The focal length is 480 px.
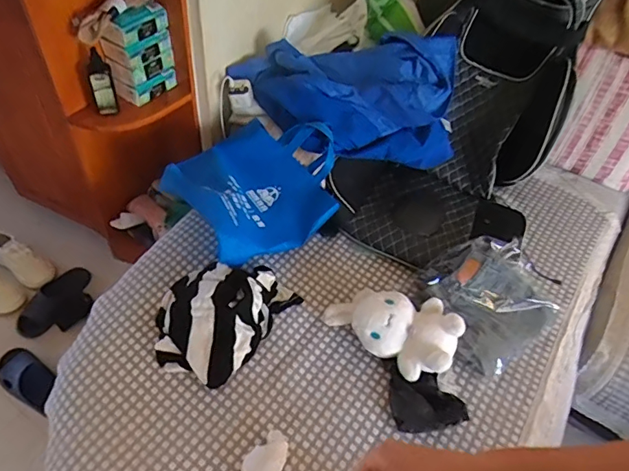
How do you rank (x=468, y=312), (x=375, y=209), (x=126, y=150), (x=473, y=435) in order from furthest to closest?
(x=126, y=150)
(x=375, y=209)
(x=468, y=312)
(x=473, y=435)

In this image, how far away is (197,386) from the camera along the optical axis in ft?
3.48

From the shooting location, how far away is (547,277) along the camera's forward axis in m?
1.28

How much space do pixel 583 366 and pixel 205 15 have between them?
1.34 m

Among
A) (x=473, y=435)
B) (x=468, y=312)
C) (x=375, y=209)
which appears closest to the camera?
(x=473, y=435)

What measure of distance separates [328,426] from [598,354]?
0.70 metres

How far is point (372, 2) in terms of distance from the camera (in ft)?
6.12

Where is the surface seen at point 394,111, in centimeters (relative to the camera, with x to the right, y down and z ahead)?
(24.1, -37.3, 145.2)

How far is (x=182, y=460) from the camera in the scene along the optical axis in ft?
3.18

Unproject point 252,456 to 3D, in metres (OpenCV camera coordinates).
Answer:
(-0.122, 0.437, 0.956)

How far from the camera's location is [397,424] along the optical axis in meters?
1.03

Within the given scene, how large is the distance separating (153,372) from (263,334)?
0.26 metres

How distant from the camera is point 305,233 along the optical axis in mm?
1335

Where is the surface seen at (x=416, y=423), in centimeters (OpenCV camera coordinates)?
(21.1, 39.1, 100.4)

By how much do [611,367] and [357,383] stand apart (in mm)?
641

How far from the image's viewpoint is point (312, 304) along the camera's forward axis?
1.22 meters

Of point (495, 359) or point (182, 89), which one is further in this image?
point (182, 89)

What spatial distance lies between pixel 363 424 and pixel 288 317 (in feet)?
0.99

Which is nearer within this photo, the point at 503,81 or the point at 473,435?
the point at 473,435

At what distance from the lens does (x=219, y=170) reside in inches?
53.22

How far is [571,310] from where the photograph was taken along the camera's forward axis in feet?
4.01

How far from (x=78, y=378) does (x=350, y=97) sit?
1.04m

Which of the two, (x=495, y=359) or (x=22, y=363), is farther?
(x=22, y=363)
